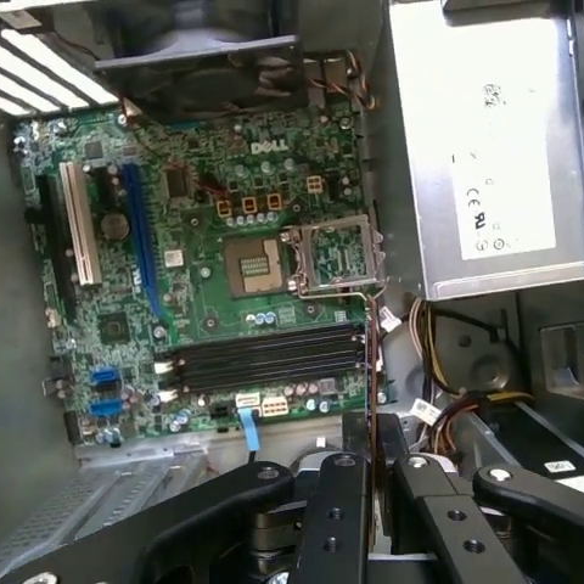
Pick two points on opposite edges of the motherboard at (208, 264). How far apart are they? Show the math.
Actual size ≈ 24.6 cm
Endpoints: (43, 285), (378, 244)
Size in pixels = √((378 − 43)² + (285 − 244)²) = 337 px
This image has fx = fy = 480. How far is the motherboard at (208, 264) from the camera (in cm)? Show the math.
Distance from the camera = focal length × actual size ÷ size in pixels = 480 × 24.6 ÷ 337 = 35.0 cm
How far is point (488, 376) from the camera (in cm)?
37.4
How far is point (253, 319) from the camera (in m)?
0.356
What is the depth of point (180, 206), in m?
0.347
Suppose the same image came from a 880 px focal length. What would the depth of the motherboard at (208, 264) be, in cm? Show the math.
Distance from the camera = focal length × actual size ÷ size in pixels = 880 × 24.6 ÷ 337 = 64.2 cm
